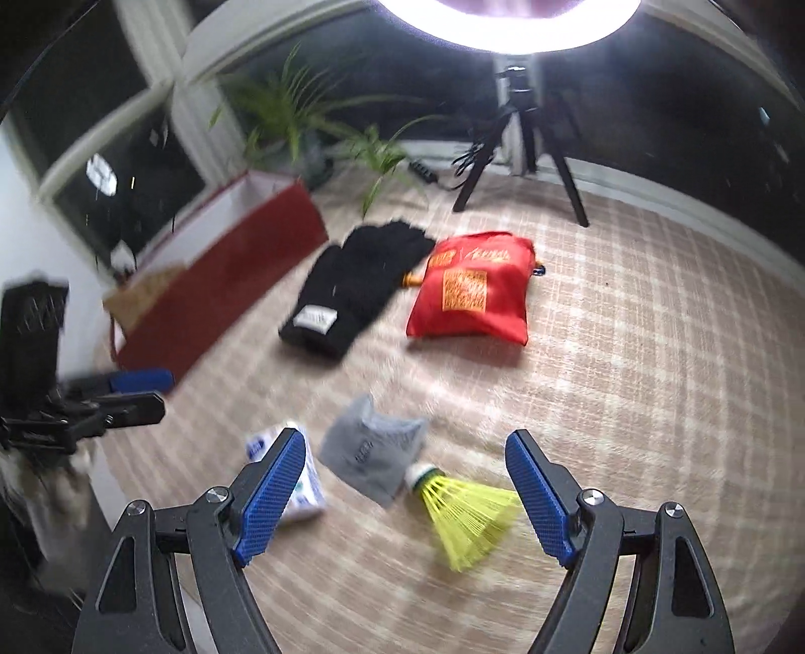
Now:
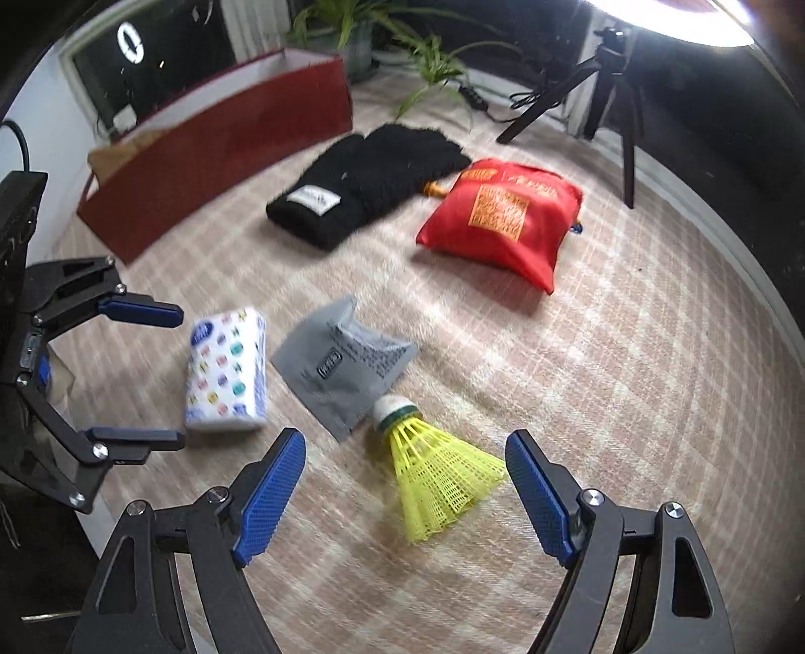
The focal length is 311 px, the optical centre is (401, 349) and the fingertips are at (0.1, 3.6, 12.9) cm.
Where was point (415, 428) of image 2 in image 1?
[439, 484]
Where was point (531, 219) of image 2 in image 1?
[492, 286]
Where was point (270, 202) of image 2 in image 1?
[281, 328]
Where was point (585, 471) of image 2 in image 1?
[596, 479]
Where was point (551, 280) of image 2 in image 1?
[524, 331]
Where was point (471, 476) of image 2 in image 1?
[490, 508]
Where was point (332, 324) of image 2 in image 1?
[358, 420]
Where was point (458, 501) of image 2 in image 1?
[483, 530]
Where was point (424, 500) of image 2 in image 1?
[455, 535]
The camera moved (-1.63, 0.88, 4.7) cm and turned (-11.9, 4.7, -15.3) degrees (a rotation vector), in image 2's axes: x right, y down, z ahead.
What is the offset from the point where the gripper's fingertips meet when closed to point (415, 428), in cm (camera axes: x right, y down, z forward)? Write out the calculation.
In image 1: (439, 484)
Lens distortion: small
Without the rotation = (439, 484) rotated by (11.9, -4.7, 15.3) degrees = (386, 415)
Parallax in x = 386 − 415 = -29 px
Pixels from centre = 386 − 401 = -15 px
Depth = (focal length × move right − pixels from centre × move ahead) / parallax = (311 × (-1.63) − (-15) × 4.7) / (-29) = (-506.93 − (-70.5)) / (-29) = -436.43 / (-29) = 15.0 cm
Right of the camera = (x − centre x) × depth / focal length = (415 − 401) × 15.0 / 311 = 0.7 cm
Down from the camera = (y − centre y) × depth / focal length = (428 − 349) × 15.0 / 311 = 3.8 cm
From the fingertips = (right, down, depth) − fingertips = (0.7, 3.8, 15.0) − (0.1, 3.6, 12.9) = (0.6, 0.2, 2.1) cm
If I closed now, would that point be between the fingertips? no
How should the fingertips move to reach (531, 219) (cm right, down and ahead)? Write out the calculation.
In image 1: (492, 286)
Lens distortion: too large to triangulate
Depth ≈ 18.1 cm
Right of the camera ≈ 8.7 cm
Down from the camera ≈ -8.7 cm
From the fingertips = (right, down, depth) − fingertips = (8.7, -8.7, 18.1) − (0.1, 3.6, 12.9) = (8.6, -12.3, 5.2) cm
If I closed now, would that point be between the fingertips? no
